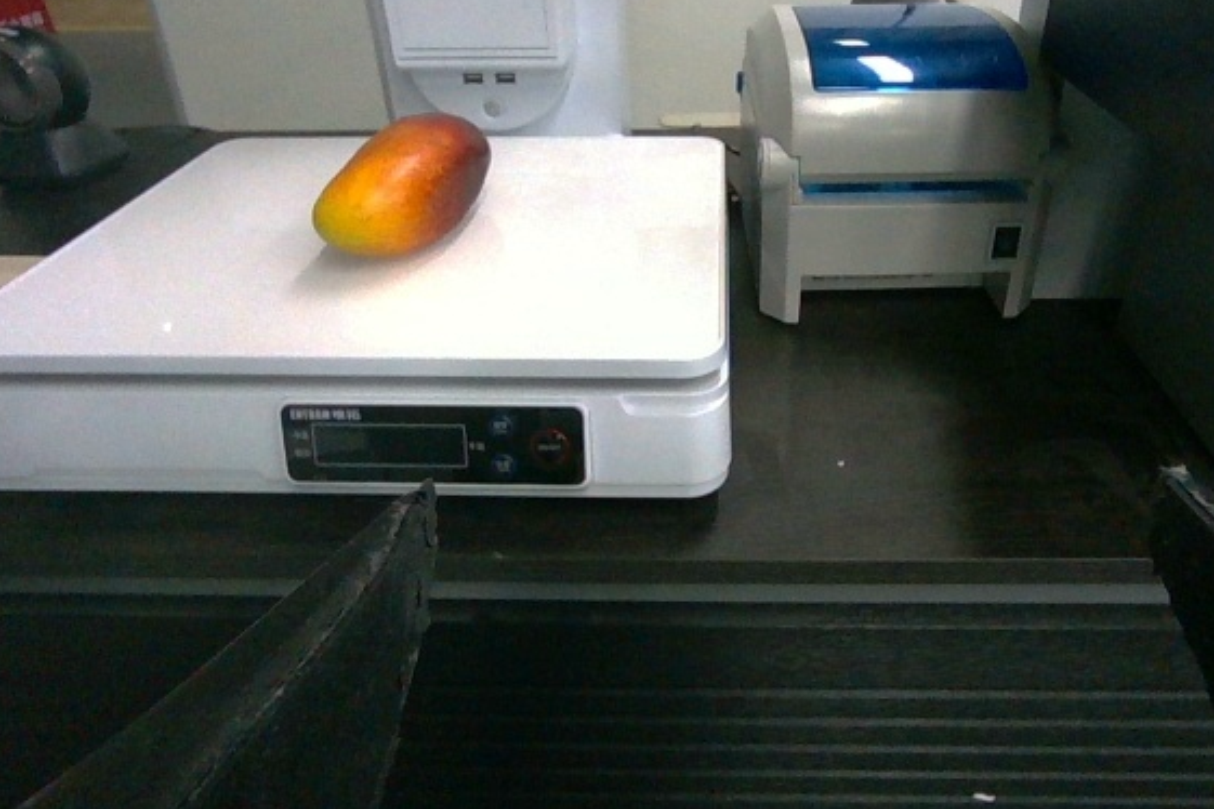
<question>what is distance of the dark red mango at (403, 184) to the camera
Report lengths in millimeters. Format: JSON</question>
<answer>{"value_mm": 420}</answer>
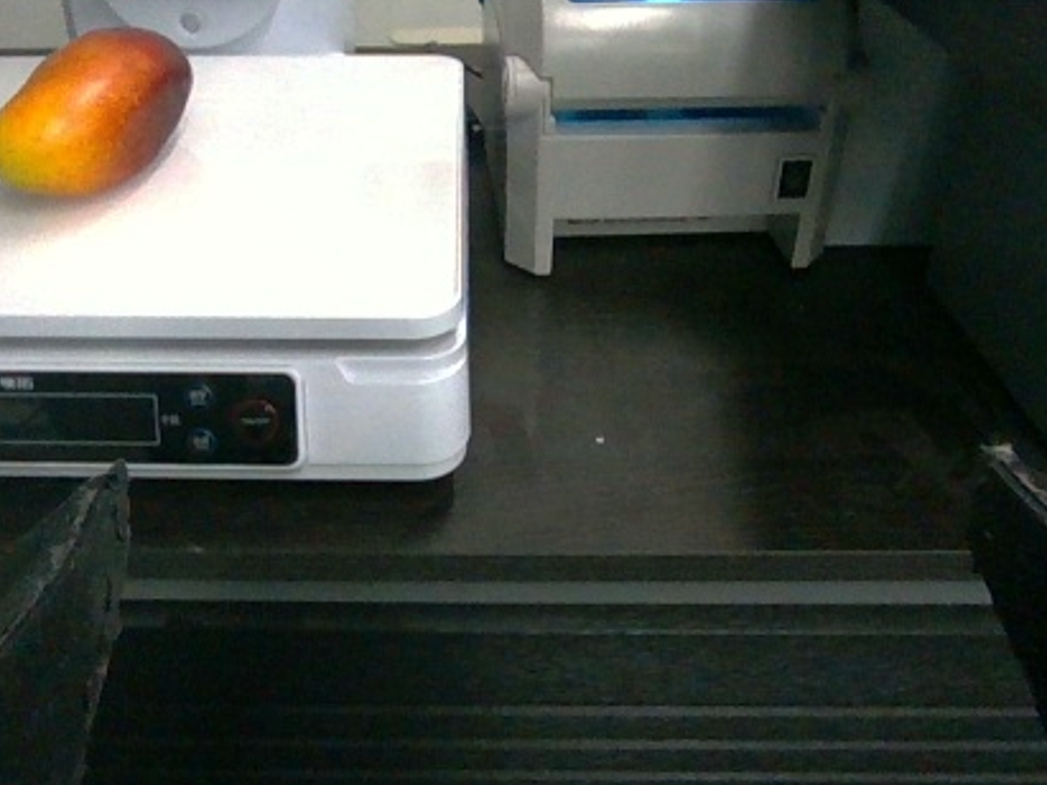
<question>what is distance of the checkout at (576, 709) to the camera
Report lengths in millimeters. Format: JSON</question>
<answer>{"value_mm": 420}</answer>
